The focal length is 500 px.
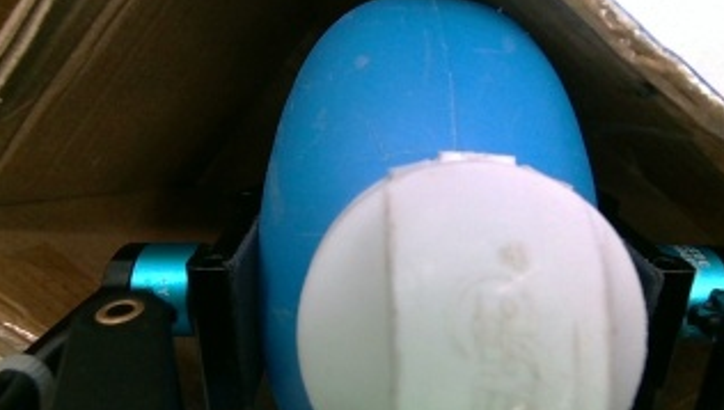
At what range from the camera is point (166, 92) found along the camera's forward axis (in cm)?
13.2

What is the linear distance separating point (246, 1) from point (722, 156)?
0.118 metres

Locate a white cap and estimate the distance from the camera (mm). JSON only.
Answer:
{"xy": [438, 234], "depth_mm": 56}

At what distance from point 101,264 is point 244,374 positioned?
0.050 metres

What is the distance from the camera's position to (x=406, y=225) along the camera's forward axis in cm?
5.7

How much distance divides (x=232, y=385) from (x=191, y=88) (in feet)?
0.307

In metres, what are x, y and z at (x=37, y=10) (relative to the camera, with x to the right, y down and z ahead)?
(-0.045, -0.027, 0.071)

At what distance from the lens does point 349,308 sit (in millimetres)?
61

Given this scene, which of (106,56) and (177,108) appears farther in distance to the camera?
(177,108)

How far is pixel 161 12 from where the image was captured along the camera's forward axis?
0.103 meters

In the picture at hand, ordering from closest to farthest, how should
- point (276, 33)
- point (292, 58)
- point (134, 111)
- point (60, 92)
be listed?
point (60, 92) < point (134, 111) < point (276, 33) < point (292, 58)

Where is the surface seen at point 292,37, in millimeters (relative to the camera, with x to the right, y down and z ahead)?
(-28, -67, 200)

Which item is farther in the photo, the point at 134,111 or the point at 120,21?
the point at 134,111

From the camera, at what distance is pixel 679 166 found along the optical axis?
84 millimetres

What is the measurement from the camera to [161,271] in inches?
3.18

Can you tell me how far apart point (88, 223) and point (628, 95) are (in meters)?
0.119

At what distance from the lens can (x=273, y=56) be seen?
0.195m

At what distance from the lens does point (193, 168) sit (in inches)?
7.85
